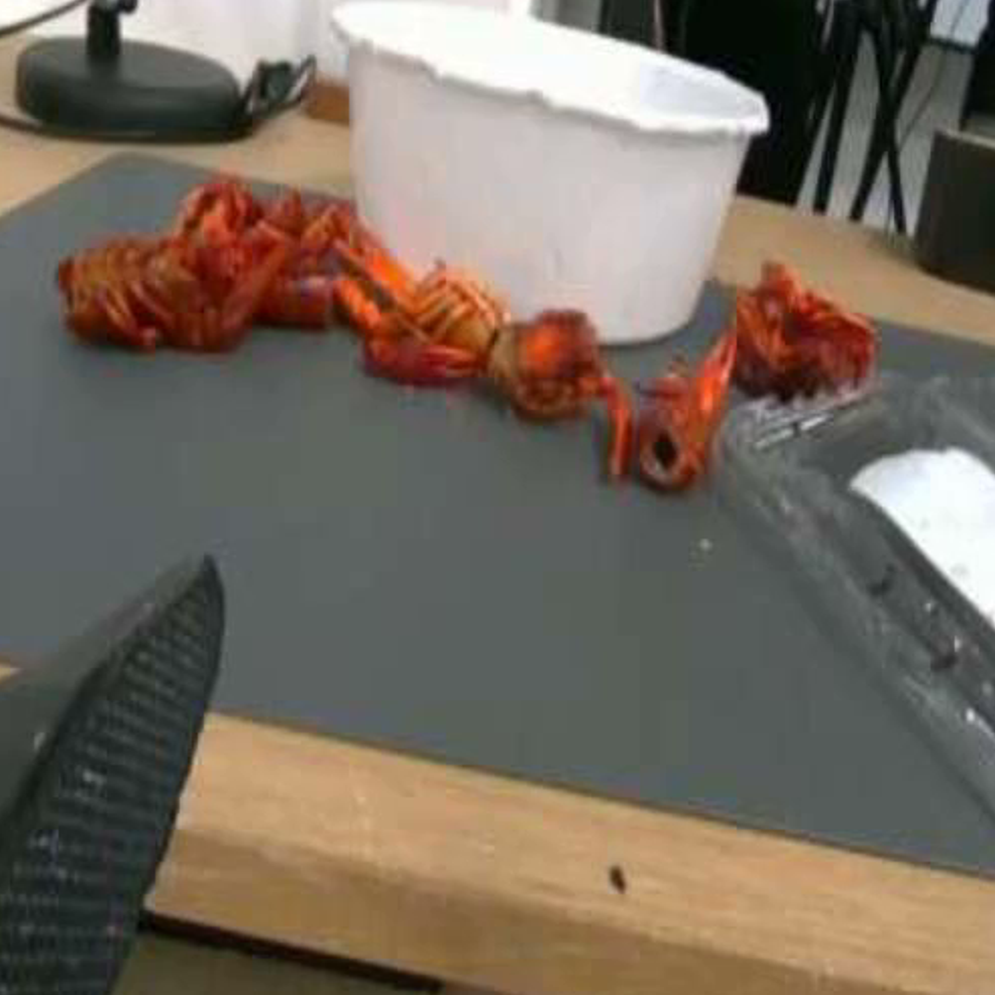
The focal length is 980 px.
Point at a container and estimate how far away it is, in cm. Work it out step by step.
Pixel: (560, 162)
Edge pixels: (351, 117), (720, 220)
Size in the image = √((720 - 351)² + (220 - 117)²) = 383 px
Real size ≈ 18.5 cm
Depth = focal length · real size / size in the image = 980 · 18.5 / 383 = 47.3 cm
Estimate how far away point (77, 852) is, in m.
0.084
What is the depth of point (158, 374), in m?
0.380
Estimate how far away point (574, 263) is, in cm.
45.3
